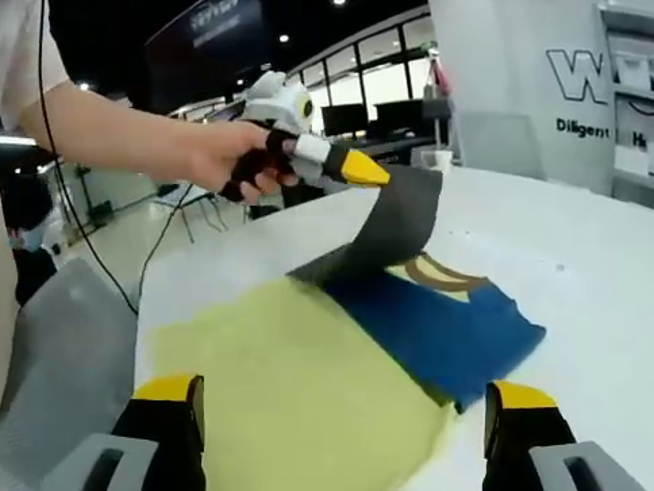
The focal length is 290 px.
Give me the range from the camera to the shirt at 433,326. Use centimeters. Leave out the unit. 30.0
What's the distance to point 93,214 from the camera position? Use centimeters. Leave out the unit. 442.1
Checking: how far is point 277,475 from my camera right now? Use centimeters. Leave out the unit. 17.3
What's the camera depth reading for point 250,252? Use centimeters. Leave out the unit. 60.3
Estimate depth: point 547,111. Use centimeters. Leave out the unit. 170.4
How far is the shirt at 433,326 to point 547,111? Use centimeters. Leave out the unit. 257.0
